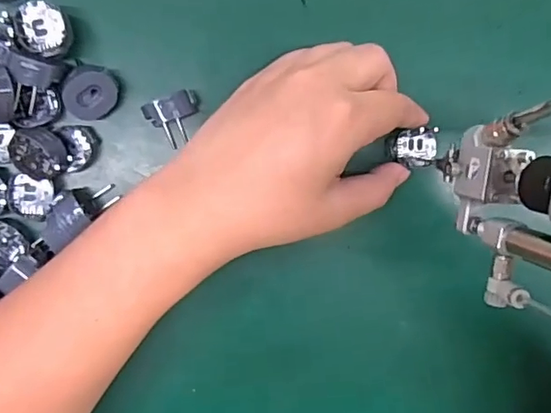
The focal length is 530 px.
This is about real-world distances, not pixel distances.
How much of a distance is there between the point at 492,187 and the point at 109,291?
7.08 inches

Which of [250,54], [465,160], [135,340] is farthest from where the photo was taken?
[250,54]

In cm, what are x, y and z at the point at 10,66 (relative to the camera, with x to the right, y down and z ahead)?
(-13.5, -7.2, 27.0)

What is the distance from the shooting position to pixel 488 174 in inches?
9.08

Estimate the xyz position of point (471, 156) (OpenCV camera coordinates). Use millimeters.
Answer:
(90, -23, 241)

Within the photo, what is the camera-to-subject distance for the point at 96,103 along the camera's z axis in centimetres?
28.6

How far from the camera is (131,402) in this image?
31.3 centimetres

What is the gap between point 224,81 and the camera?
31.1 cm

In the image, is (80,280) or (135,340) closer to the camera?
(80,280)

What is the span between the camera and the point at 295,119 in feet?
0.817

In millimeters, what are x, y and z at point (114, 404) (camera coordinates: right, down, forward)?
(-94, 115, 307)

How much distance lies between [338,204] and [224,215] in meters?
0.062

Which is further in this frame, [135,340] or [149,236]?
[135,340]

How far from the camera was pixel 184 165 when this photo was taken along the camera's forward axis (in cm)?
25.9

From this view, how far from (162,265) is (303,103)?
101 mm

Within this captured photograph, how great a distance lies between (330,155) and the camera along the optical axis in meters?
0.251

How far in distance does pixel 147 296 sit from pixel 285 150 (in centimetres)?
9.6

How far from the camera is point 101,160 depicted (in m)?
0.308

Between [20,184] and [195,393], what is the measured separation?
0.538ft

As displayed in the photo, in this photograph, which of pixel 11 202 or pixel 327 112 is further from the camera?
pixel 11 202

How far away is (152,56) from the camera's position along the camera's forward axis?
0.303 m

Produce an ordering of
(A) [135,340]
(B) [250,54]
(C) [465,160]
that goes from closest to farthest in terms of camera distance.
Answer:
(C) [465,160]
(A) [135,340]
(B) [250,54]

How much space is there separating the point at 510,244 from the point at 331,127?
0.304ft
